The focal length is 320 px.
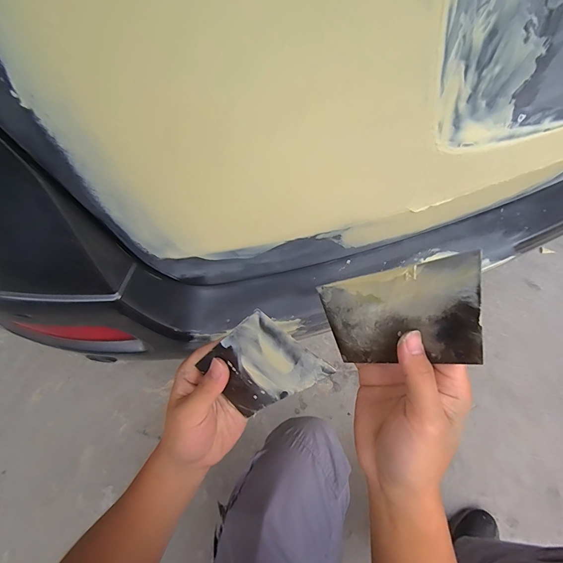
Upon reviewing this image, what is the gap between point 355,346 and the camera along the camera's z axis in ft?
0.931

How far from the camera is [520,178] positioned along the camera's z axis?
39.0cm

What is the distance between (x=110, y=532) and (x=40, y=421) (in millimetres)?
709

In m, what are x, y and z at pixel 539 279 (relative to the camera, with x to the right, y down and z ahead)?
(0.873, -0.008, 1.092)

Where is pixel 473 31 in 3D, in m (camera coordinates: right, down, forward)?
(0.143, -0.186, 0.240)

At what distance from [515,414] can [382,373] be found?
0.850m

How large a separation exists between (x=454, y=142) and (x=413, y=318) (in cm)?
18.2

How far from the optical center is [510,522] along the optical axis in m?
0.736

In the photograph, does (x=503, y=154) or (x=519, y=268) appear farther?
(x=519, y=268)

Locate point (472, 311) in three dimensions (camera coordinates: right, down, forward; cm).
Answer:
(12.1, 1.9, 20.5)

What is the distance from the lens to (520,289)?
3.528ft

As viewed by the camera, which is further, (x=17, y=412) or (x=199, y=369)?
(x=17, y=412)

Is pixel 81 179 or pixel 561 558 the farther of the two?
pixel 561 558

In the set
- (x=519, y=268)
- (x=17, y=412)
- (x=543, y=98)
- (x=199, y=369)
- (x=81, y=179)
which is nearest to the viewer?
(x=81, y=179)

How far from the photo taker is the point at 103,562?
1.060ft

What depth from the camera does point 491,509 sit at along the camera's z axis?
2.478 ft

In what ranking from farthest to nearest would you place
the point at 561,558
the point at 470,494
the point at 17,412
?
the point at 17,412 → the point at 470,494 → the point at 561,558

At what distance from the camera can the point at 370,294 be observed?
0.839 ft

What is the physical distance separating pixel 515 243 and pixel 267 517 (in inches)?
21.80

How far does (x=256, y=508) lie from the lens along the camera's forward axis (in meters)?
0.517

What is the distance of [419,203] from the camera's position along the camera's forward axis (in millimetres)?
349

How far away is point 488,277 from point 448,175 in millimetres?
932

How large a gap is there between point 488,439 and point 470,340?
2.769 feet
